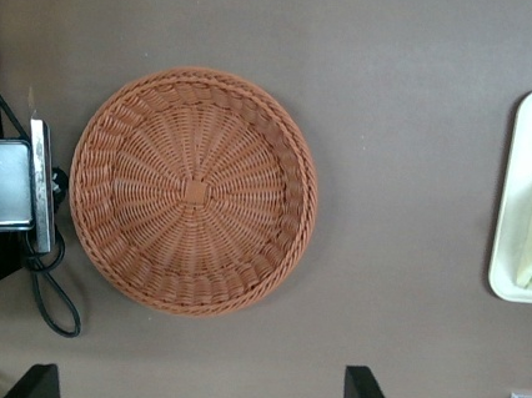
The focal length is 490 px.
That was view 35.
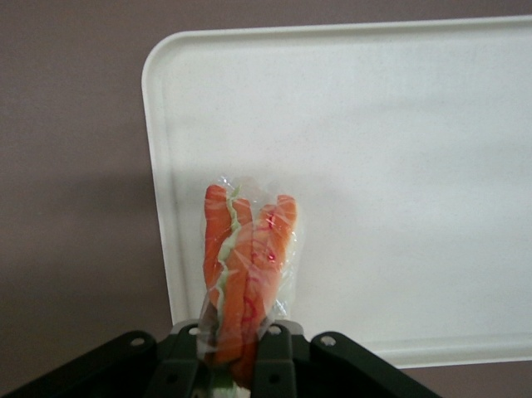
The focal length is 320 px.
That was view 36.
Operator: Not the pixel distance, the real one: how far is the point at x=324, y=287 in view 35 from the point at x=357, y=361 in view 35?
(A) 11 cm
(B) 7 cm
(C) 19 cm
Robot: A
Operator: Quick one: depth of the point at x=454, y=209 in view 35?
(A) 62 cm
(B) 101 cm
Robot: A
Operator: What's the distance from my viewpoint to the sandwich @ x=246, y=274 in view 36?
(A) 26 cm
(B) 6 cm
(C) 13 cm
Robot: C
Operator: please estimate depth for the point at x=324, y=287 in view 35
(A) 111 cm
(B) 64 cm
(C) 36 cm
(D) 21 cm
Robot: B
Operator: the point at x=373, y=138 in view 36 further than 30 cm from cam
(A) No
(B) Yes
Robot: A
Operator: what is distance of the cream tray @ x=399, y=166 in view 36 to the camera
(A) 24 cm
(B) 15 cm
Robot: A
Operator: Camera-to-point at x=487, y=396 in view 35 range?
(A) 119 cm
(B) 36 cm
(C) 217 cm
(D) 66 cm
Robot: D
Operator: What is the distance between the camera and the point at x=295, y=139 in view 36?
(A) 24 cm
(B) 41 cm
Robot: A
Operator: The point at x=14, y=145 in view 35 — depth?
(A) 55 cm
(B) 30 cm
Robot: A
